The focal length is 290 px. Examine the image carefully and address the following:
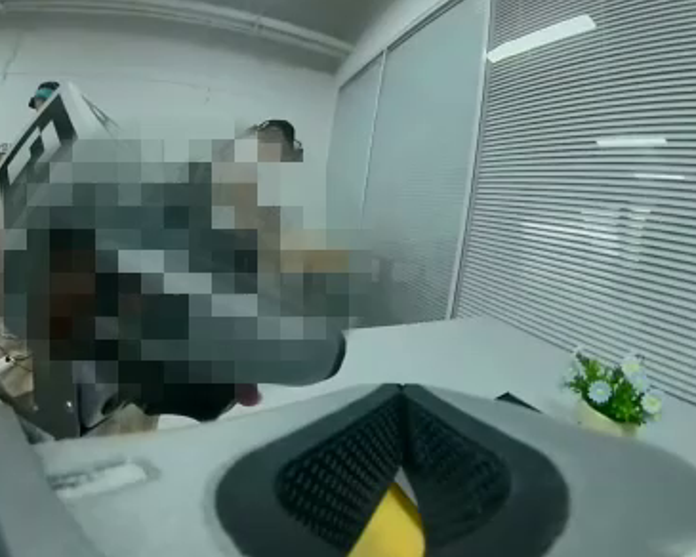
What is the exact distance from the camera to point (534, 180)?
840 mm

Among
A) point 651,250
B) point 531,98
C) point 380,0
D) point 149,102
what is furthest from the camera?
point 149,102

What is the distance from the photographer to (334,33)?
2.623 metres

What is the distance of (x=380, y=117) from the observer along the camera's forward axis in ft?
6.393

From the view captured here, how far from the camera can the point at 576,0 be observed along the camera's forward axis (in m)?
0.540

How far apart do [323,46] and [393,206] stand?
83.57 inches

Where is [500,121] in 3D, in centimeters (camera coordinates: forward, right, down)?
(95.8, 60.9, -64.1)

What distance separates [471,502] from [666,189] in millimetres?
904

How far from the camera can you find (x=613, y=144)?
1.847 ft

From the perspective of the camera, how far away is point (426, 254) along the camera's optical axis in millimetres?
1462

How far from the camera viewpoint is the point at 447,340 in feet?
2.668

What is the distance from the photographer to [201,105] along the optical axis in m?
2.661

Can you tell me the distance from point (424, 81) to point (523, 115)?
2.777 ft

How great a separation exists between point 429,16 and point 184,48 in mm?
2685

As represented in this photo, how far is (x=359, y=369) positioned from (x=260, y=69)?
11.091ft

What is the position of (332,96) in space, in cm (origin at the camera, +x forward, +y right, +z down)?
(297.1, -24.2, -208.5)

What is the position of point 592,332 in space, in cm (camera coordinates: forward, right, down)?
(67.3, 71.3, 18.6)

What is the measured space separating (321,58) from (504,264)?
3238 millimetres

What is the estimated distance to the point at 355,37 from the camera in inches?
96.53

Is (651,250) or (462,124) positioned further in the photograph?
(462,124)

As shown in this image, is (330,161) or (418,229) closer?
(418,229)

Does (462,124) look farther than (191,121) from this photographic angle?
No

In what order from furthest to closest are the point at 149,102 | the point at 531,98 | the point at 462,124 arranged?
the point at 149,102
the point at 462,124
the point at 531,98
